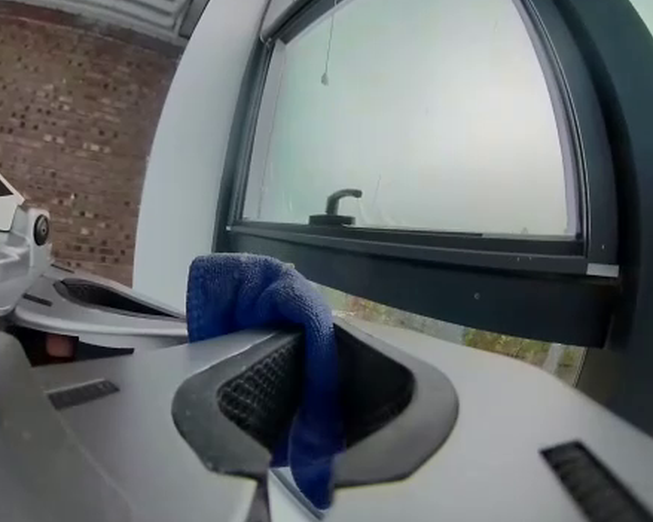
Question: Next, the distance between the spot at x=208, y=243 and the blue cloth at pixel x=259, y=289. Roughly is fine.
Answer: Best guess: 65 centimetres.

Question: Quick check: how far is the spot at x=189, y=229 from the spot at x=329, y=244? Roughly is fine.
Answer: Around 47 centimetres, point to point.

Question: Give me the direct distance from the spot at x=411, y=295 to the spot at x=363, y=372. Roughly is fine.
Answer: About 22 centimetres.

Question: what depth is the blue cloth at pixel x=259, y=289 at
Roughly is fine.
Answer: The depth is 10 centimetres.

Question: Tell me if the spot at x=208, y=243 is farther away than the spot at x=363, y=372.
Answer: yep

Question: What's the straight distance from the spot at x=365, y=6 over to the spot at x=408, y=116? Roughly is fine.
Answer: Best guess: 40 centimetres.

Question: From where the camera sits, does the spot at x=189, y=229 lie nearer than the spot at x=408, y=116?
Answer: nope

